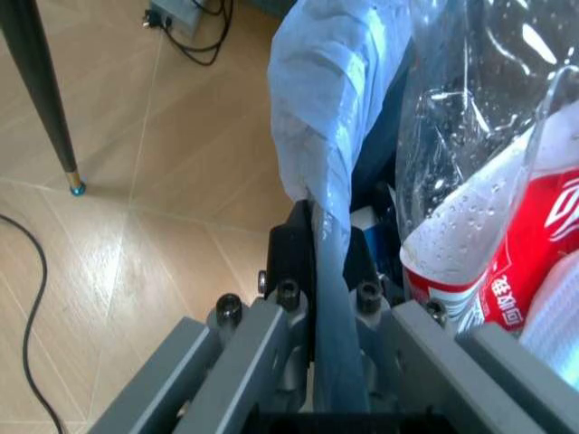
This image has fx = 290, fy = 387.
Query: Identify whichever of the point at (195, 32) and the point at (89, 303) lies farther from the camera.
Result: the point at (195, 32)
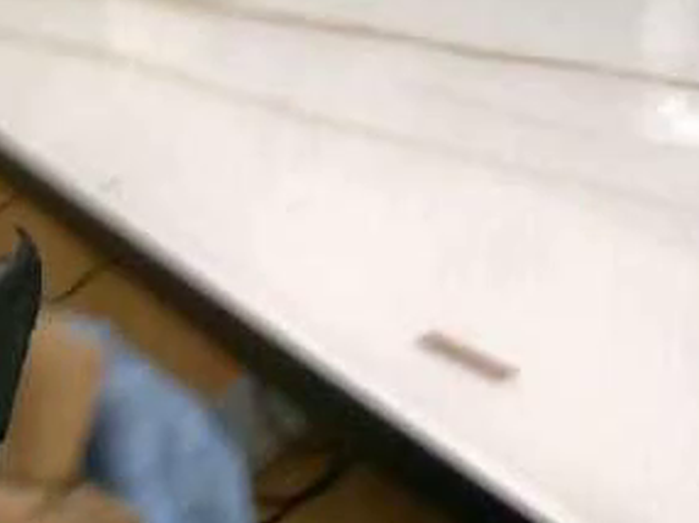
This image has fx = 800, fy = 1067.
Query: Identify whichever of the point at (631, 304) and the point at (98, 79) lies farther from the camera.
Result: the point at (98, 79)
